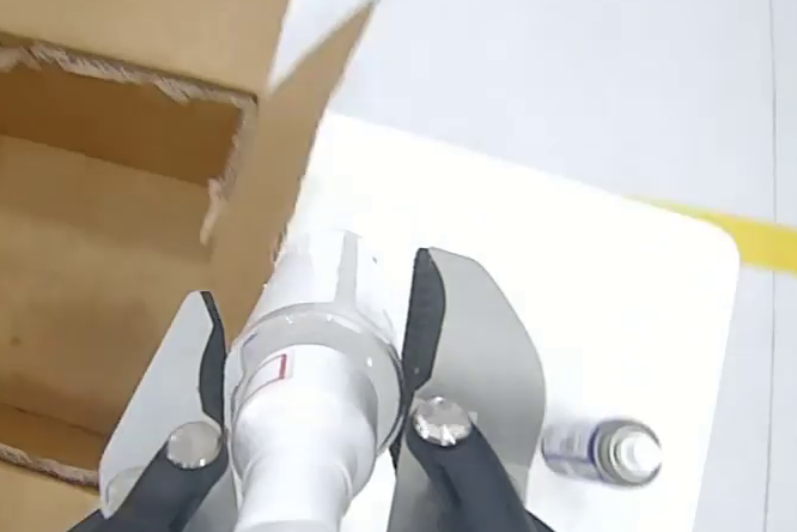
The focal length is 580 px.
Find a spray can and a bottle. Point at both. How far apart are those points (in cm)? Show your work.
Spray can: at (621, 453), depth: about 35.4 cm
Bottle: at (318, 391), depth: about 9.6 cm
Gap in the image plane: about 19.8 cm
Depth gap = 35.4 - 9.6 = 25.8 cm
Distance = sqrt(gap in the image plane^2 + depth gap^2) = sqrt(19.8^2 + 25.8^2) = 32.5 cm
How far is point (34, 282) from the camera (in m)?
0.460
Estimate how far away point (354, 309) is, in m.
0.110
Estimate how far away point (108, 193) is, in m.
0.479
